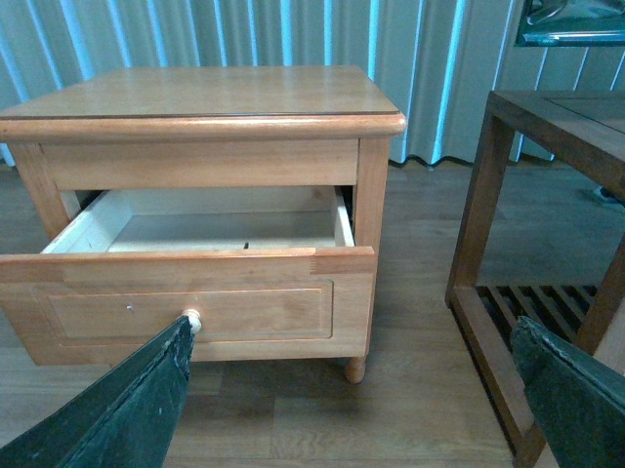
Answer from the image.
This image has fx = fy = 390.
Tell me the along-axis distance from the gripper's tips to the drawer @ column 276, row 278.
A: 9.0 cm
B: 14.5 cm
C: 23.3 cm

C

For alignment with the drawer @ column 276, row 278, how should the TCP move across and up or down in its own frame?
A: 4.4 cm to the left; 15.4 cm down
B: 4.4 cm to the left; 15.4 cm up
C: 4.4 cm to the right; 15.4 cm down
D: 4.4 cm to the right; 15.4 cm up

A

